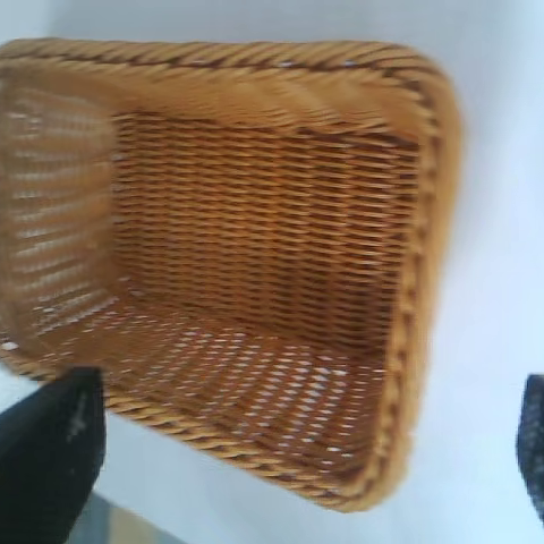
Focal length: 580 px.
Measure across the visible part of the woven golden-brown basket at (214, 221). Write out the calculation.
Physical span ~ 18.6 cm
Opposite edges: (214, 454), (218, 44)
Apparent span = sqrt((218 - 214)**2 + (454 - 44)**2) = 410 px
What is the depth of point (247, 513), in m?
0.391
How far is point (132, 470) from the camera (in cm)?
43.6
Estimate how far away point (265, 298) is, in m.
0.347
